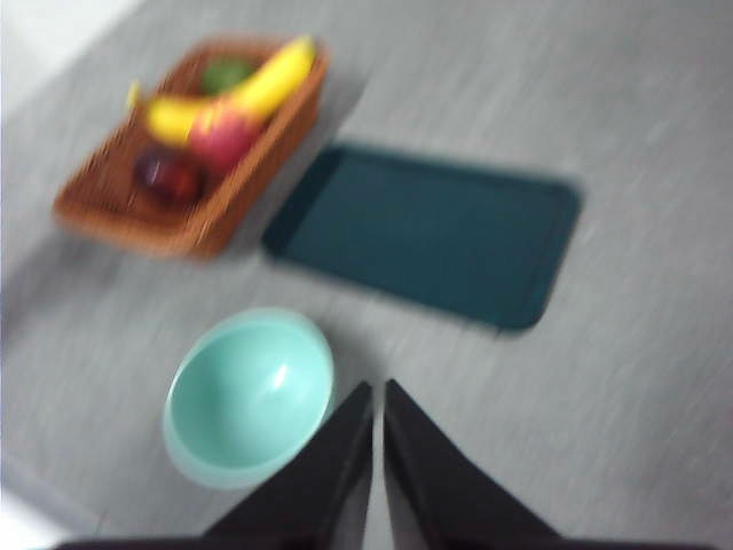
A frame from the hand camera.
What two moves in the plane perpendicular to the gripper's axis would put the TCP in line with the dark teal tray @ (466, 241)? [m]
The alignment correction needed for the dark teal tray @ (466, 241) in the gripper frame is 0.079 m to the right and 0.064 m down.
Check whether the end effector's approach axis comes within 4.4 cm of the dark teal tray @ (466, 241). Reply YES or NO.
NO
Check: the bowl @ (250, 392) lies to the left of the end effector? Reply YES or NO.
YES
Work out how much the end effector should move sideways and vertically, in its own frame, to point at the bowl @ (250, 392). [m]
Aligning the claw with the bowl @ (250, 392) in the gripper's frame takes 0.101 m to the left and 0.166 m down.
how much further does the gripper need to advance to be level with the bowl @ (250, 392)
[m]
Along the tool axis, the bowl @ (250, 392) sits beyond the tool tip by 0.247 m.
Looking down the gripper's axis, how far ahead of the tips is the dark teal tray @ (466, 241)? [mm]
Ignoring sideways offset, the dark teal tray @ (466, 241) is ahead of the fingertips along the tool axis by 325 mm.
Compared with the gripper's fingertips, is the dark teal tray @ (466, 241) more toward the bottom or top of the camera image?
The dark teal tray @ (466, 241) is nearer the top of the camera image than the gripper's fingertips.
